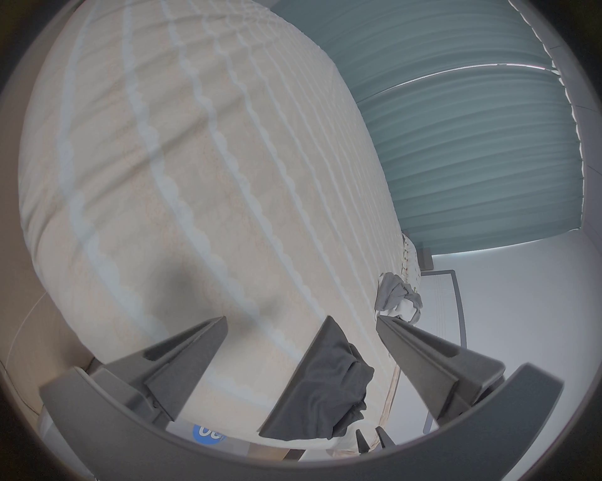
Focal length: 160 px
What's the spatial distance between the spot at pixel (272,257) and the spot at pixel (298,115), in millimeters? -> Roughly 293 mm.
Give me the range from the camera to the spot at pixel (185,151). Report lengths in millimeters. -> Roughly 124 mm.
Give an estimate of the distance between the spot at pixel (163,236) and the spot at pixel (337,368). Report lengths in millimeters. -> Roughly 323 mm.
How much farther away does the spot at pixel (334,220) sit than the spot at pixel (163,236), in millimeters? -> Roughly 222 mm.
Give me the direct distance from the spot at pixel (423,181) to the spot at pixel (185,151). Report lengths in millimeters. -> Roughly 1704 mm.
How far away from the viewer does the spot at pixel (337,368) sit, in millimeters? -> Roughly 244 mm.
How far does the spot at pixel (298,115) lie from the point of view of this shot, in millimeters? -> Roughly 285 mm.
